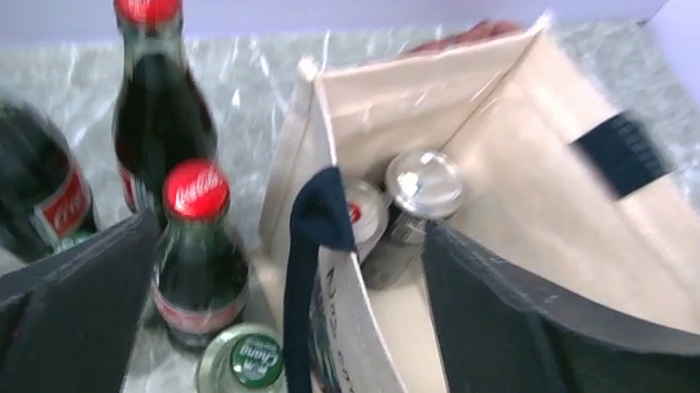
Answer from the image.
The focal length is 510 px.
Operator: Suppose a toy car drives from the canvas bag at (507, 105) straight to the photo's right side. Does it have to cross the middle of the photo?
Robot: no
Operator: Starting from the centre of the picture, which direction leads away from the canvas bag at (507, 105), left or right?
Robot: left
